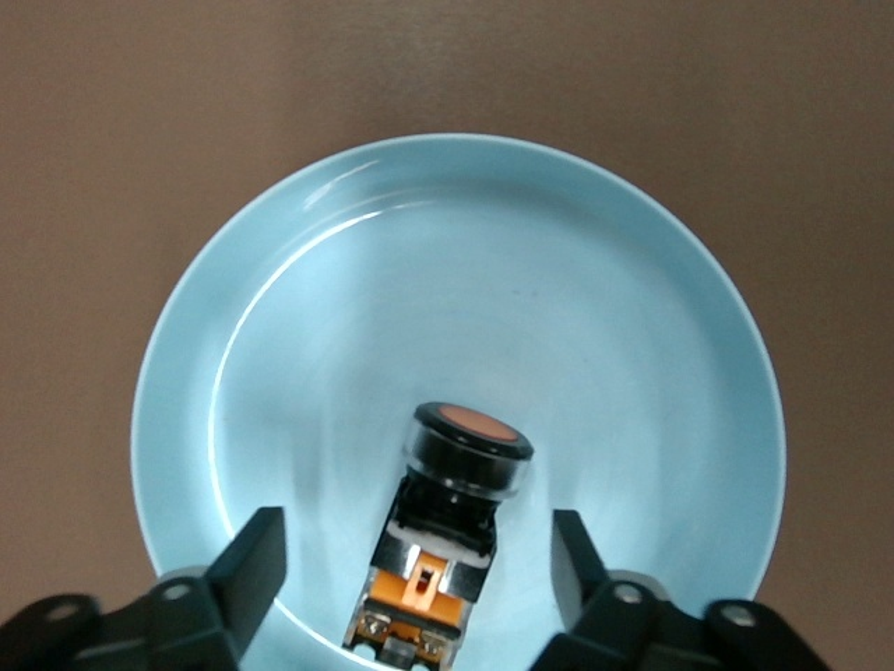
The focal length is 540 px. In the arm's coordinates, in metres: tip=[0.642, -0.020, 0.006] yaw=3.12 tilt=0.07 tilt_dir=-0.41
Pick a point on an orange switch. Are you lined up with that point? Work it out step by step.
Orange switch: pixel (444, 537)
Going straight down, the gripper lands at: (417, 546)
Gap right in the image: about 0.011 m
Gap up in the image: about 0.014 m
Image right, in the arm's axes = (cos(yaw), sin(yaw)) = (cos(3.12), sin(3.12)) = (-1.000, 0.022)
Image up, in the arm's axes = (-sin(yaw), cos(yaw)) = (-0.022, -1.000)
Move = gap right * image right + gap up * image up = 0.011 * (-1.000, 0.022) + 0.014 * (-0.022, -1.000) = (-0.011, -0.014) m
Target = tip + move = (0.642, -0.020) + (-0.011, -0.014) = (0.631, -0.034) m
Distance to move = sqrt((-0.011)^2 + (-0.014)^2) = 0.018 m
Lined up (within 0.02 m)? 0.018 < 0.02, so yes
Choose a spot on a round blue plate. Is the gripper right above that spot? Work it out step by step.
Round blue plate: pixel (461, 280)
Going straight down, the gripper lands at: (417, 546)
Gap right in the image: about 0.015 m
Gap up in the image: about 0.080 m
Image right, in the arm's axes = (cos(yaw), sin(yaw)) = (cos(3.12), sin(3.12)) = (-1.000, 0.022)
Image up, in the arm's axes = (-sin(yaw), cos(yaw)) = (-0.022, -1.000)
Move = gap right * image right + gap up * image up = 0.015 * (-1.000, 0.022) + 0.080 * (-0.022, -1.000) = (-0.017, -0.080) m
Target = tip + move = (0.642, -0.020) + (-0.017, -0.080) = (0.625, -0.100) m
Distance to move = sqrt((-0.017)^2 + (-0.080)^2) = 0.082 m
Lined up (within 0.02 m)? 0.082 >= 0.02, so no
